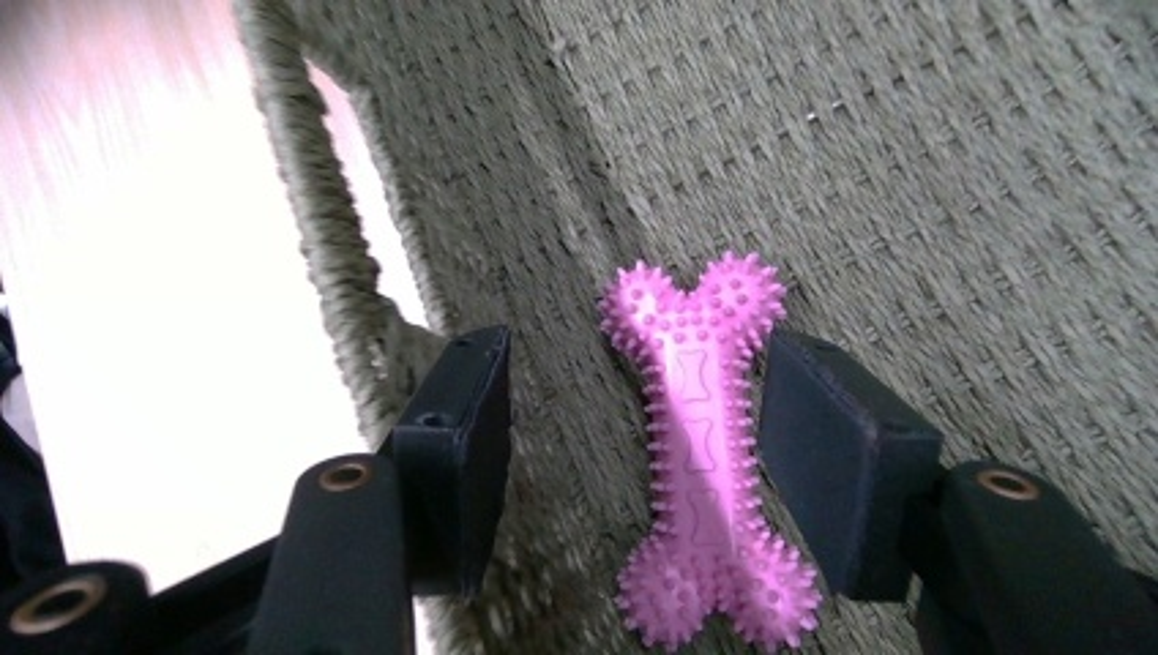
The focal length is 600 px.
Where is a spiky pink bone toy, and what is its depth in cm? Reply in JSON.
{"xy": [703, 443], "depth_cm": 16.9}
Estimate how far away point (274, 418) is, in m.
0.25
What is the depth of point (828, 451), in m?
0.08
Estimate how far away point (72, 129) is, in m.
0.30
